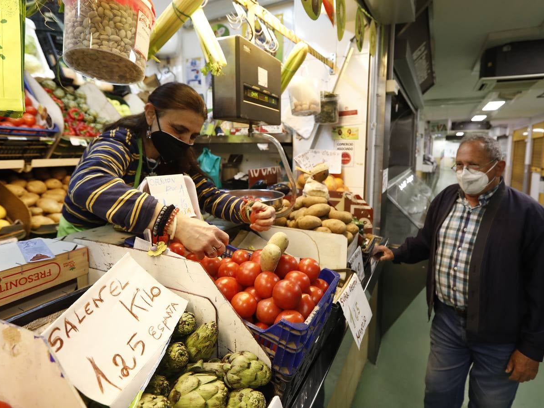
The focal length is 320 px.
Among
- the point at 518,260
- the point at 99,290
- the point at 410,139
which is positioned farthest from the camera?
the point at 410,139

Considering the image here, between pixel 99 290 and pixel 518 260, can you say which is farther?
pixel 518 260

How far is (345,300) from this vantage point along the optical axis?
1247mm

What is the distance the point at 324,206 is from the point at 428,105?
29.3 feet

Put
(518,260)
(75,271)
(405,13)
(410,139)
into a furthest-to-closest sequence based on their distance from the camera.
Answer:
(410,139) > (405,13) > (518,260) > (75,271)

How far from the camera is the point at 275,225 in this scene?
185 cm

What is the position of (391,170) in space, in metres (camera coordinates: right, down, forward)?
(1.90, -0.53, 4.93)

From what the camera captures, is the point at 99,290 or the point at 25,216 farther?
the point at 25,216

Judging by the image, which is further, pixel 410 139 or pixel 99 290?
pixel 410 139

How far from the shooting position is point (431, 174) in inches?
444

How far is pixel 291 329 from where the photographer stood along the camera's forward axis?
799mm

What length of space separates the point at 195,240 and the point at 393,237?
105 inches

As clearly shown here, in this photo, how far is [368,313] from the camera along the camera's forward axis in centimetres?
145

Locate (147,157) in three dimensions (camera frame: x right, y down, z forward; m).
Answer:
(-0.63, -0.24, 1.64)

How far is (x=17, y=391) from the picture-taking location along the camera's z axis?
62cm

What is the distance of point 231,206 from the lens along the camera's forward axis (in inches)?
71.0

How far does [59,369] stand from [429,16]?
407 cm

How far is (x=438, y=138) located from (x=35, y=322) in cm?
2311

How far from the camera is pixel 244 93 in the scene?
5.55ft

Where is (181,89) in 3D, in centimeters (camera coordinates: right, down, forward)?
(-42, -53, 149)

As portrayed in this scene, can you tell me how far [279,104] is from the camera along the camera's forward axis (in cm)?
205

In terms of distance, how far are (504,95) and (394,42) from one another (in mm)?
4683

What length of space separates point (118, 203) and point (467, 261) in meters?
1.75
